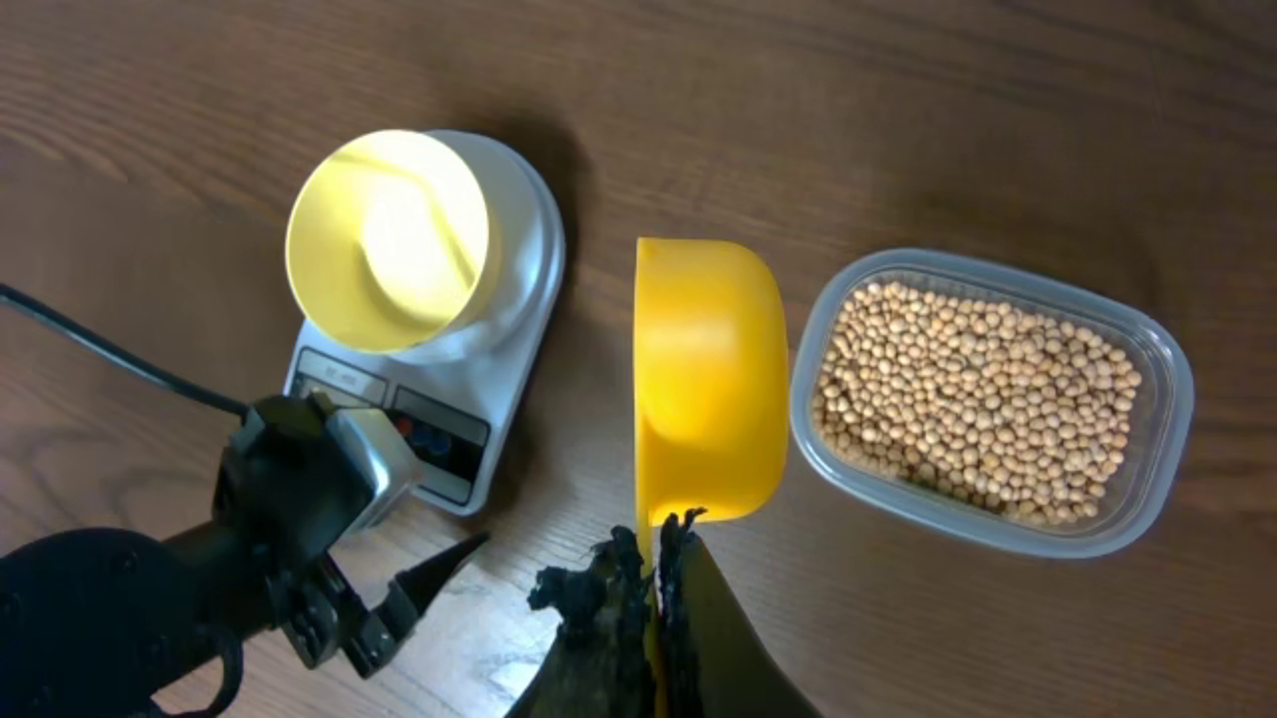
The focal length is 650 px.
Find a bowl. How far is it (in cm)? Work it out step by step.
Location: (964, 278)
Endpoints: (949, 534), (1029, 274)
Size in the image = sqrt((1029 - 949)**2 + (534 - 274)**2) = 272 px
Actual size ~ 12.2 cm
Depth = focal length * actual size / size in the image = 650 * 12.2 / 272 = 29.2 cm
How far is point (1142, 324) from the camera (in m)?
0.276
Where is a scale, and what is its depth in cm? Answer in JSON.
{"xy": [445, 385], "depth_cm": 39.2}
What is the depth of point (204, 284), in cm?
45.9
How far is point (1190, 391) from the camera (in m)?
0.268
